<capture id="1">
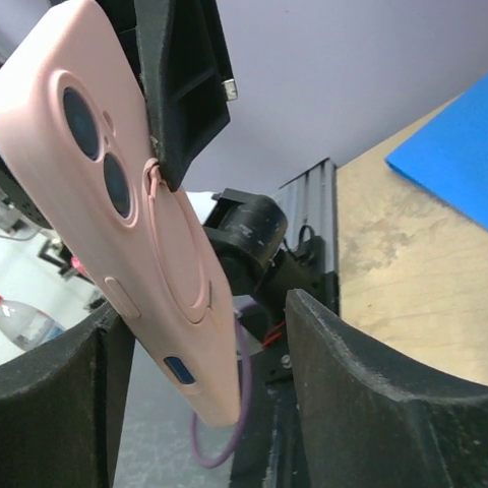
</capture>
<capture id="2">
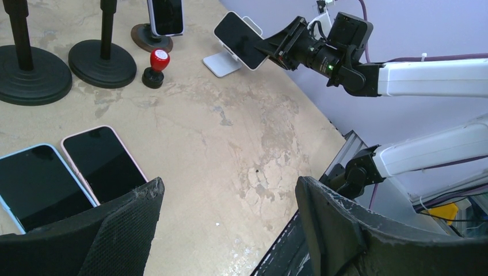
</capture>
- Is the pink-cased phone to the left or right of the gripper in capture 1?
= left
